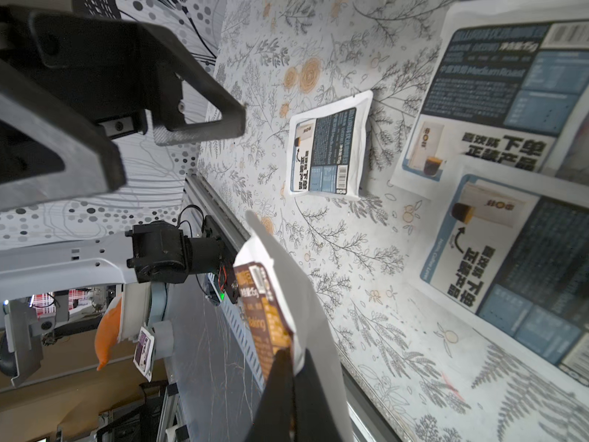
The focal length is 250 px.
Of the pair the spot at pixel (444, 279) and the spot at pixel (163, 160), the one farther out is the spot at pixel (163, 160).
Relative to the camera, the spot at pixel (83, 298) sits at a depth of 91 cm.
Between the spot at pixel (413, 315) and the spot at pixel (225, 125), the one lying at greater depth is the spot at pixel (413, 315).
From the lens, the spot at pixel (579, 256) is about 13 cm away.
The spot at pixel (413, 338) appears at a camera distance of 20 cm.
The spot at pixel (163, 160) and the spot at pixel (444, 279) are 69 cm apart.
